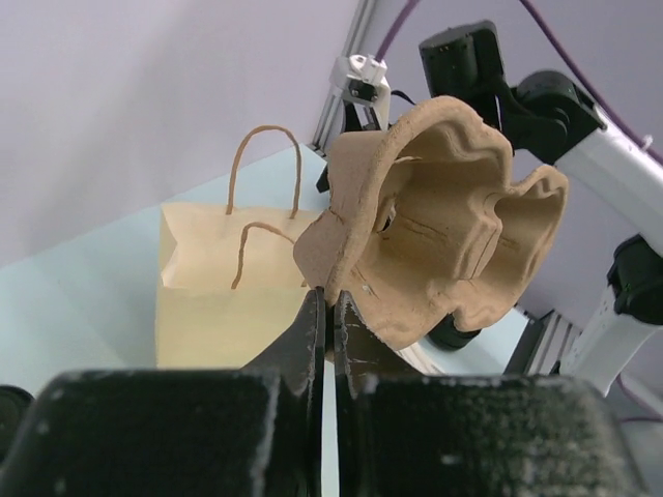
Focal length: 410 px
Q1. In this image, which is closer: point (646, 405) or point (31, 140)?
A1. point (31, 140)

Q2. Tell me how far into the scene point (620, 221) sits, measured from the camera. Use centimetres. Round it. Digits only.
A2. 77

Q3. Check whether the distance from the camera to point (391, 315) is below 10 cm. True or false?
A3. False

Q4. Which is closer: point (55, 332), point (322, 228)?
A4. point (322, 228)

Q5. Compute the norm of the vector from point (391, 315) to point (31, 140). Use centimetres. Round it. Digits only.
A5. 55

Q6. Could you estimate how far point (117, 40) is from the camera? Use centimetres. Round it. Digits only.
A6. 51

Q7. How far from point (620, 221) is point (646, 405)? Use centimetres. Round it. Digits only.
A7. 39

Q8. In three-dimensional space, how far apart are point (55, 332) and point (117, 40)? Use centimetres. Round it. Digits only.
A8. 40

